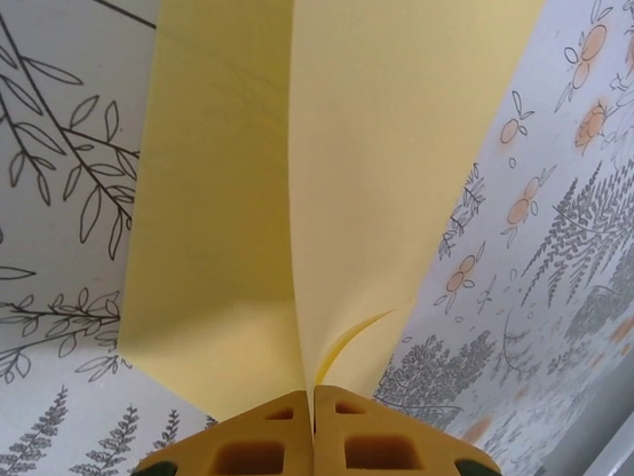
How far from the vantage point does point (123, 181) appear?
77 mm

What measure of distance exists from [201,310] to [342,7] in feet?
0.227

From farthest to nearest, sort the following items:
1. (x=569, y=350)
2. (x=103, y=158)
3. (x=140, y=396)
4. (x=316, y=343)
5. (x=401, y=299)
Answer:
(x=569, y=350) > (x=401, y=299) > (x=316, y=343) > (x=140, y=396) > (x=103, y=158)

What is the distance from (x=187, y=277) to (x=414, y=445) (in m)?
0.055

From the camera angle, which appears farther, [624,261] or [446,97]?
[624,261]

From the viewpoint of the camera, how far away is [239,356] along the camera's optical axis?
11.6 centimetres

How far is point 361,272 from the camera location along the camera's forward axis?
130 mm

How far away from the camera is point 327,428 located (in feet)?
0.237

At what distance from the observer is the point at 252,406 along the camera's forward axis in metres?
0.129

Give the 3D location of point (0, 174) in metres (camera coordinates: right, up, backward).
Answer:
(-0.047, 0.009, -0.065)

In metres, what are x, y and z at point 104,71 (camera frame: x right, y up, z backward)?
(-0.032, 0.025, -0.067)

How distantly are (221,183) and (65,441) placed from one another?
67 mm

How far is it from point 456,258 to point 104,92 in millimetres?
130

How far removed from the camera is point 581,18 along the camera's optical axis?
13.8 centimetres

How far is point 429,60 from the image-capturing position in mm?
107

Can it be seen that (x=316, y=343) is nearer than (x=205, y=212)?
No

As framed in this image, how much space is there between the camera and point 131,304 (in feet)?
0.293

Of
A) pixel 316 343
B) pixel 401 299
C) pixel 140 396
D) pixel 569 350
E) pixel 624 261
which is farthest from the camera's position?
pixel 569 350

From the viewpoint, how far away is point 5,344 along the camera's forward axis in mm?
78

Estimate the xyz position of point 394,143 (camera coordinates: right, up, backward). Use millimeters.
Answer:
(19, 23, -113)

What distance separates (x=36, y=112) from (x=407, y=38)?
75 millimetres

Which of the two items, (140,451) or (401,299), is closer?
(140,451)

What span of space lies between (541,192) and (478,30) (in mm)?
91
